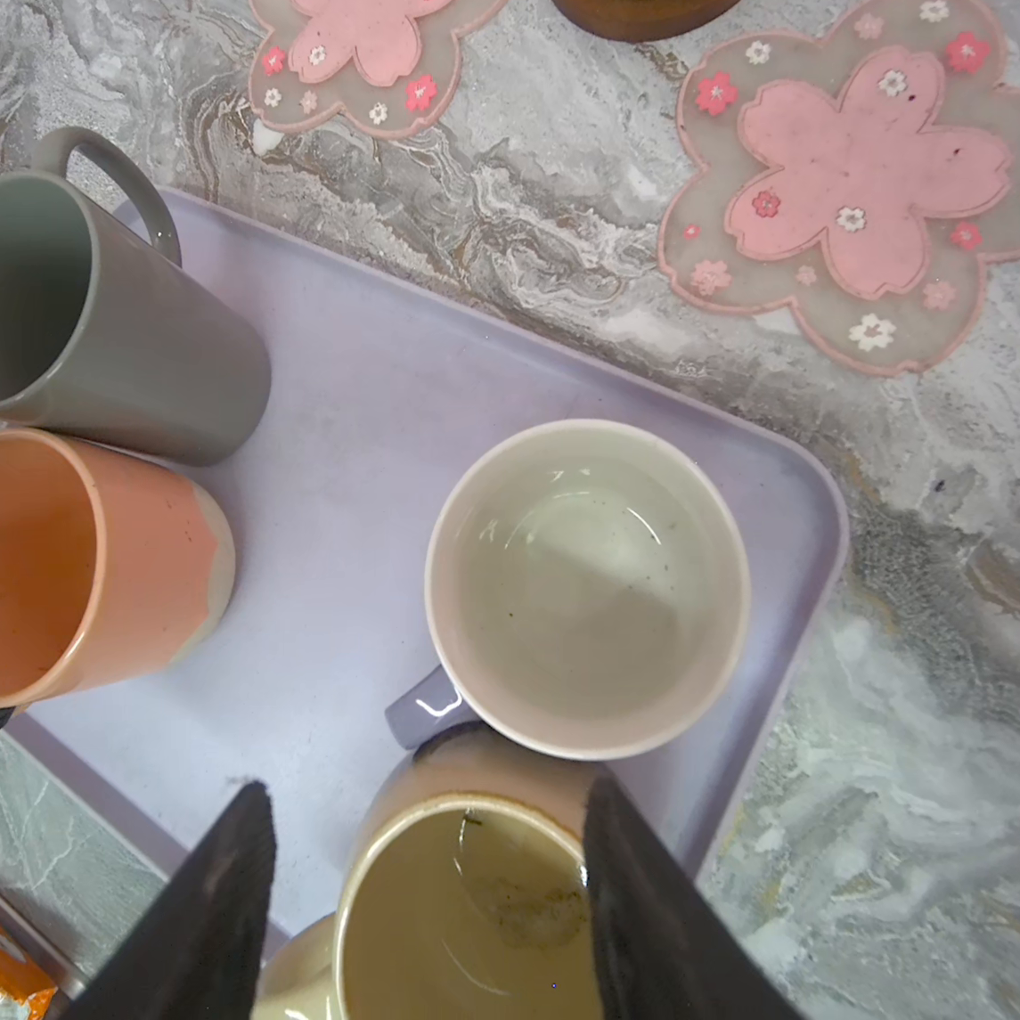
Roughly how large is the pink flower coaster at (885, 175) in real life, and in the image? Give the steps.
True size: about 14.6 cm
Edge pixels: (728, 43), (983, 304)
Apparent size = sqrt((983 - 728)^2 + (304 - 43)^2) = 365 px
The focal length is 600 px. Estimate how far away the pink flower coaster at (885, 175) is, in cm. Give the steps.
Distance from the camera = focal length * true size / apparent size = 600 * 14.6 / 365 = 24.0 cm
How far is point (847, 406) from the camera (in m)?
0.23
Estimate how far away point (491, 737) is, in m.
0.19
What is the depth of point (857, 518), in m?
0.23
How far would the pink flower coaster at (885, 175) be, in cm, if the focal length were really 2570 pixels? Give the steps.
Distance from the camera = focal length * true size / apparent size = 2570 * 14.6 / 365 = 102.8 cm
